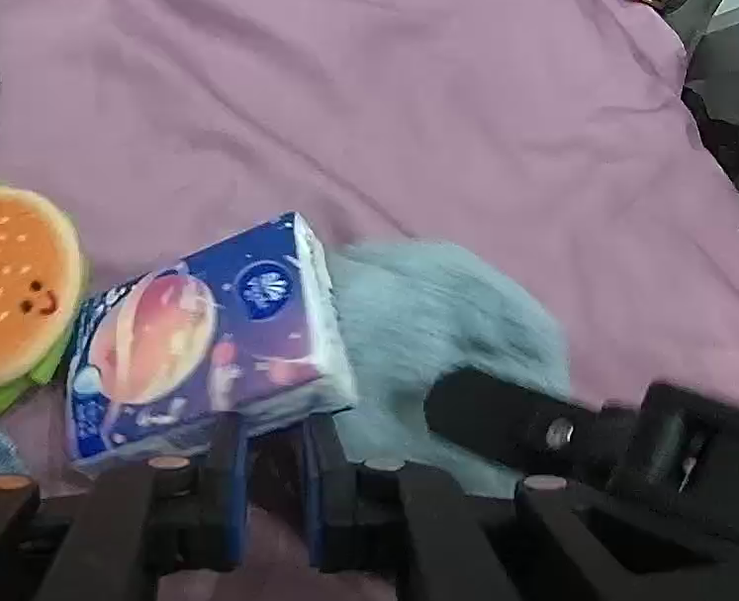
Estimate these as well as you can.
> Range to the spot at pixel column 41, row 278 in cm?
~17.2 centimeters
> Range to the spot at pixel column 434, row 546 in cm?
~8.1 centimeters
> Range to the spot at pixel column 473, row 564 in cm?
~7.7 centimeters
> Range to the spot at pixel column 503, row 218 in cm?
~28.6 centimeters
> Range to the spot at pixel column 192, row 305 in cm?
~15.7 centimeters
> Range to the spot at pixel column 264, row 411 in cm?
~14.2 centimeters
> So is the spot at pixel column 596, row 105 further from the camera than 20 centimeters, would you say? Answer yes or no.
yes
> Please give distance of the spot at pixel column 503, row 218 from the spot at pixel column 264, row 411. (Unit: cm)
~17.0 centimeters
